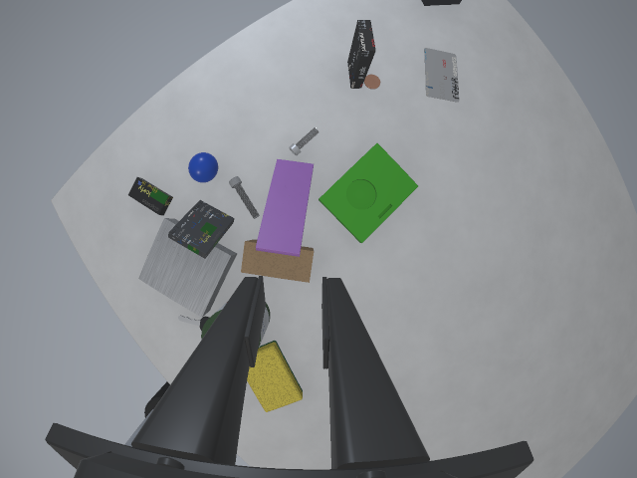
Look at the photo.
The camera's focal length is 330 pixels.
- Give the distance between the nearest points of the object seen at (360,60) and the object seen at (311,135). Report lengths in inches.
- Around 3.2 inches
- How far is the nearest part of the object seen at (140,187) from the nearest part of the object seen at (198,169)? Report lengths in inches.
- Around 1.6 inches
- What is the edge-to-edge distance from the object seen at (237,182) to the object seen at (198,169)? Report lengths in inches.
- Around 0.8 inches
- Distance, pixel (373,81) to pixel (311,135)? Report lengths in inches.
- Around 4.9 inches
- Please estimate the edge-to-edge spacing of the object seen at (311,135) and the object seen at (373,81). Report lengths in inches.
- Around 3.9 inches
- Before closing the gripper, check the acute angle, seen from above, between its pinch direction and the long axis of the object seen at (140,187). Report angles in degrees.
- Around 29 deg
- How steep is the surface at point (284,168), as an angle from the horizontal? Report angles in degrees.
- Around 32 deg
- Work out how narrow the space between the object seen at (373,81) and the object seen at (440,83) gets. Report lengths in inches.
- Around 2.7 inches
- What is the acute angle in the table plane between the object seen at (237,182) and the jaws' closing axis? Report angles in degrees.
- Around 57 deg
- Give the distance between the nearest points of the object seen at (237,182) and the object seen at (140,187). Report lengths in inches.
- Around 3.3 inches
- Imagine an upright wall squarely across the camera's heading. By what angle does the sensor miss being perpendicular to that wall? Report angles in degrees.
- Around 2 deg
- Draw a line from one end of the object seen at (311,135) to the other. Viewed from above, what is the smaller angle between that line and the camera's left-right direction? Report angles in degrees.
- Around 44 deg
